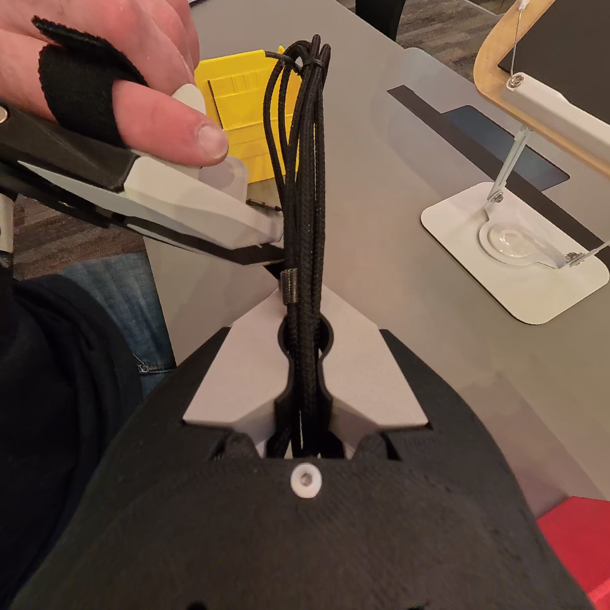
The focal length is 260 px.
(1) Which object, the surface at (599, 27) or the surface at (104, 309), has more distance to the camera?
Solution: Between the surface at (599, 27) and the surface at (104, 309), the more distant from the lens is the surface at (104, 309).
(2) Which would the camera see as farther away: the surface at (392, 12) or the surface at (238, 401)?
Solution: Of the pair the surface at (392, 12) and the surface at (238, 401), the one farther out is the surface at (392, 12).
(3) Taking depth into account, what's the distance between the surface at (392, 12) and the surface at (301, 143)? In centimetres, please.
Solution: Measured in 3D, the distance from the surface at (392, 12) to the surface at (301, 143) is 122.4 cm.
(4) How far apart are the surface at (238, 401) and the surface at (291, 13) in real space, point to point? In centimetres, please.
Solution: Going straight from the surface at (238, 401) to the surface at (291, 13) covers 116.0 cm.
